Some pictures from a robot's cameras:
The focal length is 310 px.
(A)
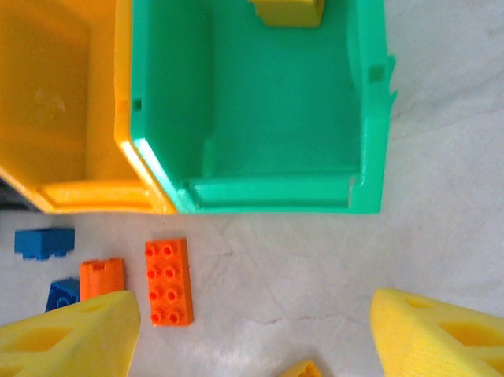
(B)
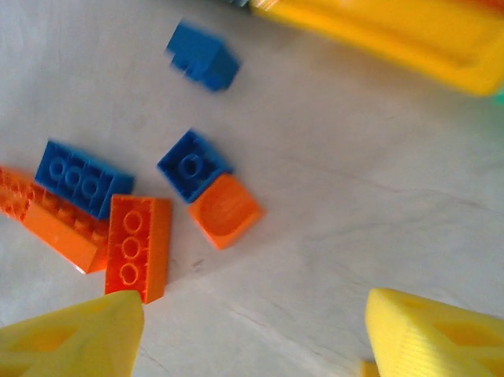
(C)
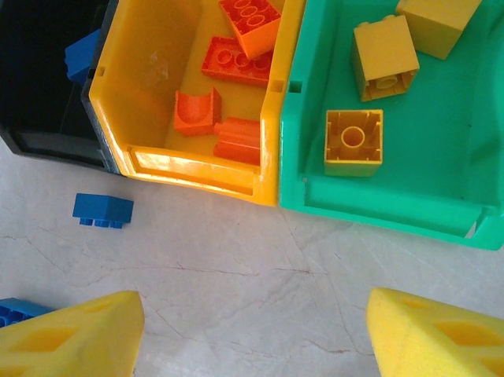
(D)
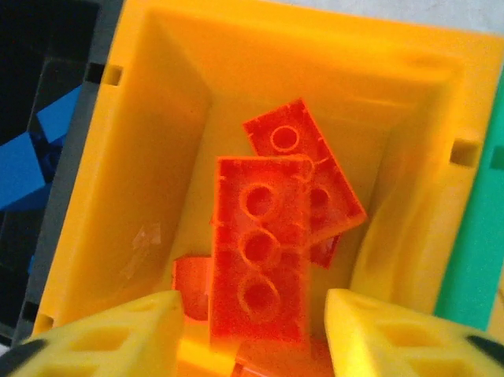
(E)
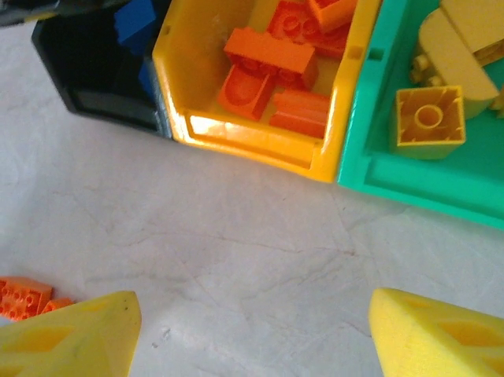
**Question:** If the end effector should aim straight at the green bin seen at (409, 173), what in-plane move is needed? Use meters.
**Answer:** 0.085 m to the right; 0.008 m up

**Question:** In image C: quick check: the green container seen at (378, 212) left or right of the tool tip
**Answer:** right

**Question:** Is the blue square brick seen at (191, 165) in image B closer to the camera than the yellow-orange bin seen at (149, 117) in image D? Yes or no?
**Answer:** no

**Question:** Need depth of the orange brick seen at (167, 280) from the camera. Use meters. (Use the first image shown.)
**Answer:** 0.228 m

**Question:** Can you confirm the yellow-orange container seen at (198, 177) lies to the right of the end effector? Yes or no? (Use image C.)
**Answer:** no

